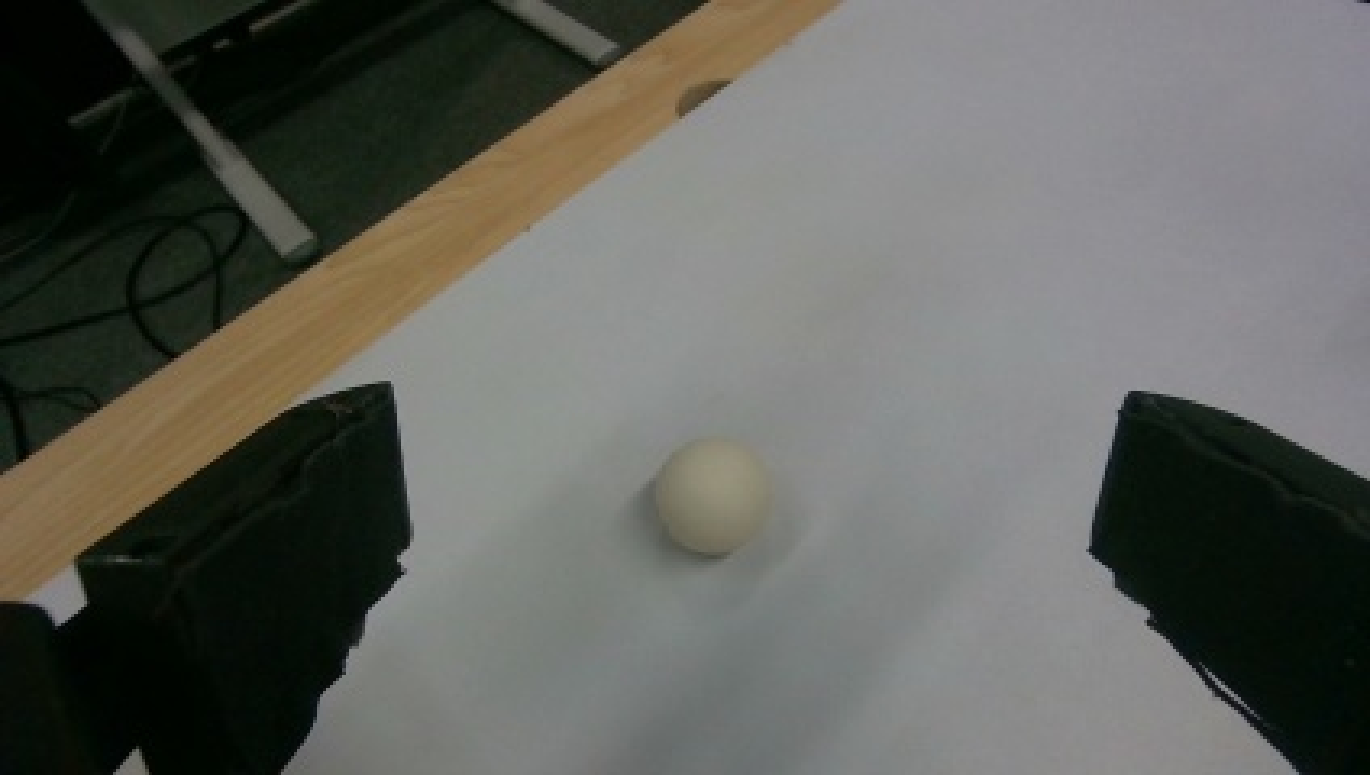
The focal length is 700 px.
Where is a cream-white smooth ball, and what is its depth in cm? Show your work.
Position in the image: (712, 479)
Opposite edges: (657, 497), (770, 497)
Apparent size = 770 - 657 = 113 px
Real size ~ 3.8 cm
Distance = focal length * real size / apparent size = 700 * 3.8 / 113 = 23.5 cm
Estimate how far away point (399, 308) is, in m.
0.368
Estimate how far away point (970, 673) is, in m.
0.222
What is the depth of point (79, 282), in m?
1.362
